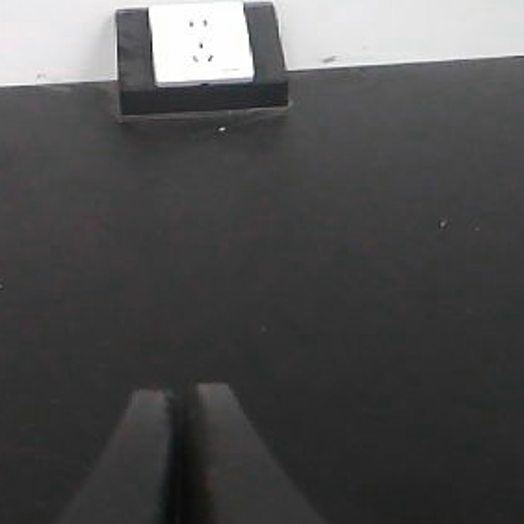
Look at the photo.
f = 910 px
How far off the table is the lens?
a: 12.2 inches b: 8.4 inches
a
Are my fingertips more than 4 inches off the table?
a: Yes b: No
a
